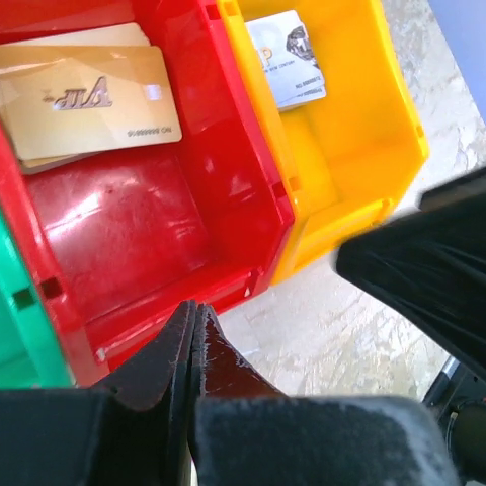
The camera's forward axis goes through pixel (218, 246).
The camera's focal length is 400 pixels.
[request] Can you work out the 3D position of the tan card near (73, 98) relative to the camera? Please use x right, y down, z forward and give the numbers in cm.
[reply] (-7.2, -7.3, 19.4)
